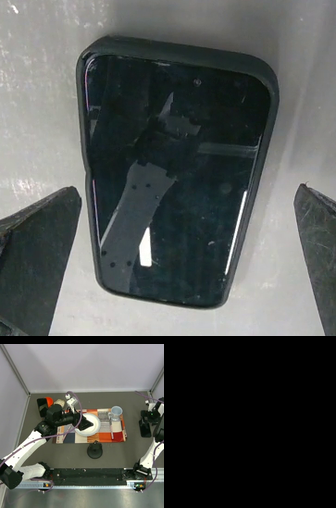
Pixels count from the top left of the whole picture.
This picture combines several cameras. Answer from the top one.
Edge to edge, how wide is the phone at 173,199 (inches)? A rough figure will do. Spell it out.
Three inches.

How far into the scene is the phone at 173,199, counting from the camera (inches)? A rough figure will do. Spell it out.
Six inches.

